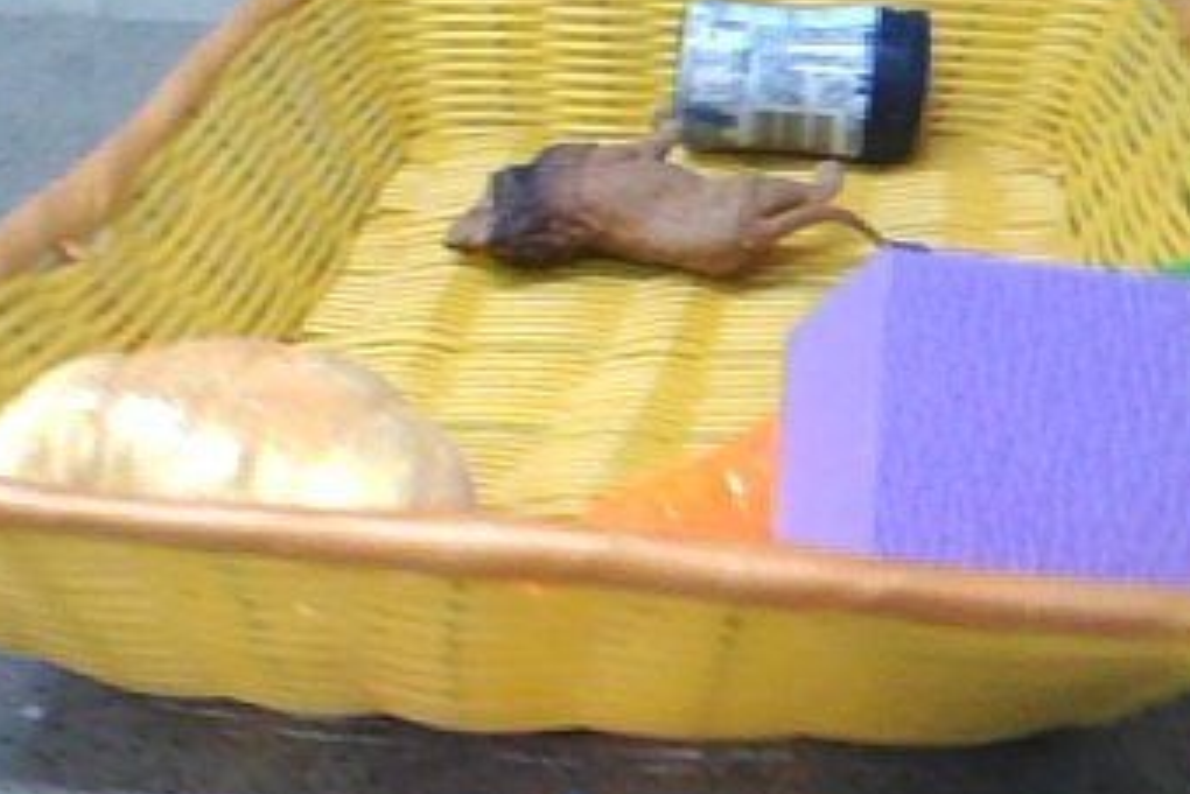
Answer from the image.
The blue-white label or the yellow basket: which one is farther away from the camera?

blue-white label

I want to know how far the bread roll is from the camera. Answer in m. Leave out the unit.

0.326

What is the depth value of the purple block (m)? Leave out the unit.

0.284

